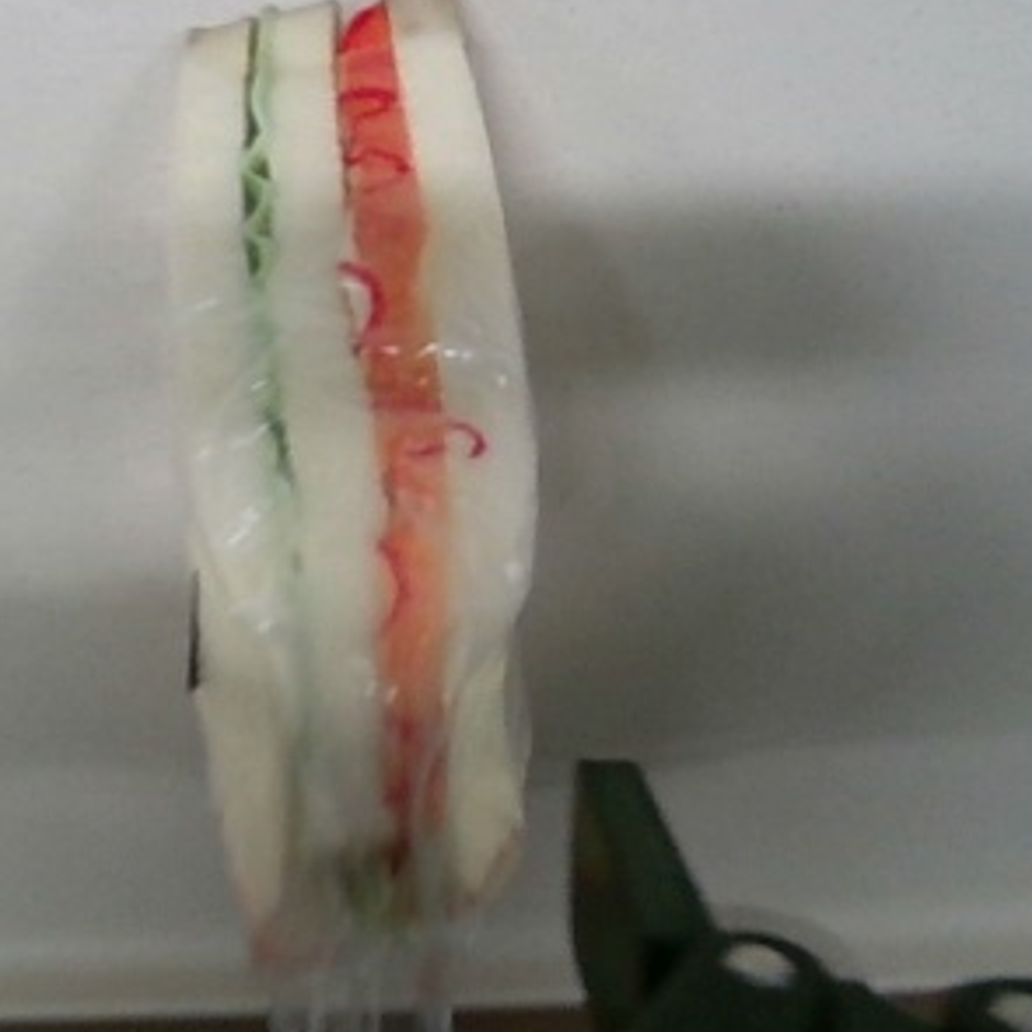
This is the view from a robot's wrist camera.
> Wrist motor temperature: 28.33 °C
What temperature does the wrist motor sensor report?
The wrist motor sensor reports 28.33 °C.
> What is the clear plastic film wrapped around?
Around the sandwich.
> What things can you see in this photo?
A wrapped sandwich, a dark gripper part and a pale grey surface are in view.
> How wide must the gripper open to fit around the sandwich at (362, 516)? In centimeters, please.
About 4.9 cm
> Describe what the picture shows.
A slightly blurry close-up shows a layered white-bread item with green and orange-red fillings in clear wrap, against a pale grey background with a dark gripper part at the lower right.
